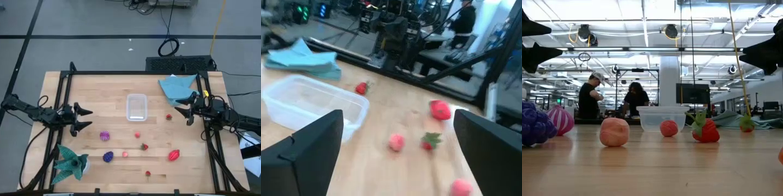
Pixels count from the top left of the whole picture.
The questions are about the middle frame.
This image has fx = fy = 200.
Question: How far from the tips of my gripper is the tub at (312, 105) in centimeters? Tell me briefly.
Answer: Looks like 35.8 centimeters.

